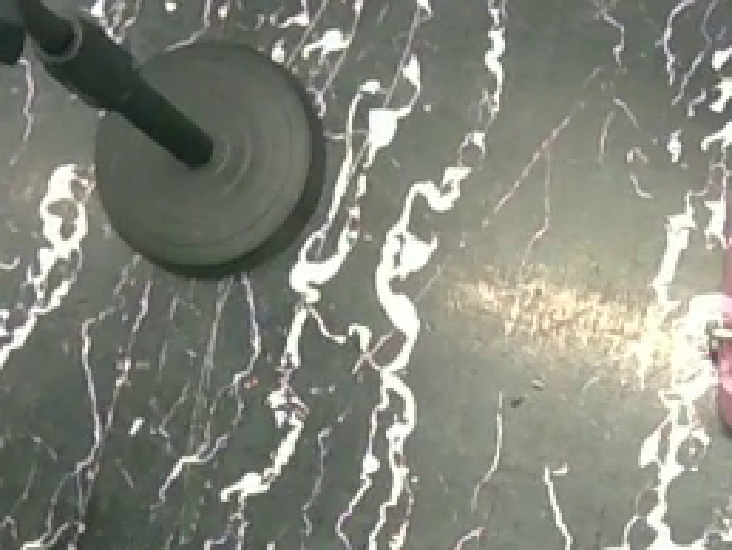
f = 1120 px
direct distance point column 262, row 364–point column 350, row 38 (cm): 15.8
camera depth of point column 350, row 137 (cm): 53.5
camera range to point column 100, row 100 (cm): 44.4
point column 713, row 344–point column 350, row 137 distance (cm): 19.2
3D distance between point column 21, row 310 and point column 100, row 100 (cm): 15.5
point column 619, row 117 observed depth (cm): 50.8
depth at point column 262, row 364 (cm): 52.4
